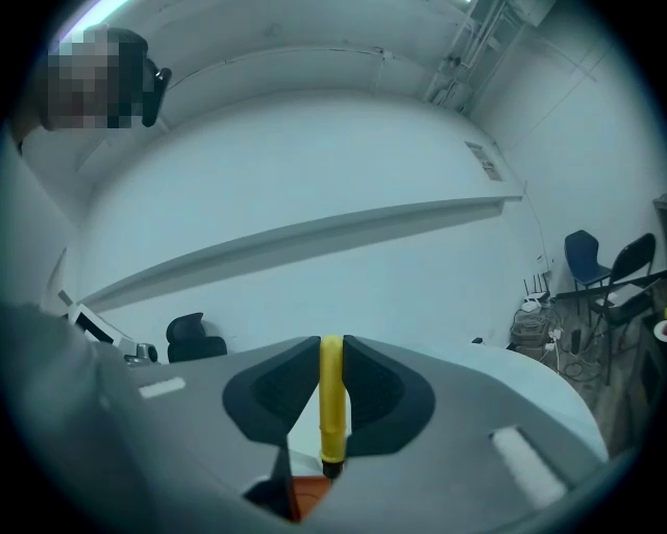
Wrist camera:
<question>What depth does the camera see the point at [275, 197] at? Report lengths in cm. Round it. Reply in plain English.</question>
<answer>The camera is separated from the point at [275, 197] by 83 centimetres.</answer>
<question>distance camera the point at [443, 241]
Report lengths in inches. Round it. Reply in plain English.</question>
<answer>In this image, the depth of the point at [443, 241] is roughly 42 inches.</answer>
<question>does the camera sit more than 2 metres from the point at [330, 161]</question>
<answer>Nope.</answer>
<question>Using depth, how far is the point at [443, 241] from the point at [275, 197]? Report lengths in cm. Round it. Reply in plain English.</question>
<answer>The straight-line distance between the point at [443, 241] and the point at [275, 197] is 121 centimetres.</answer>
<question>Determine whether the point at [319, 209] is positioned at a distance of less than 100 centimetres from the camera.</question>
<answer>Yep.</answer>
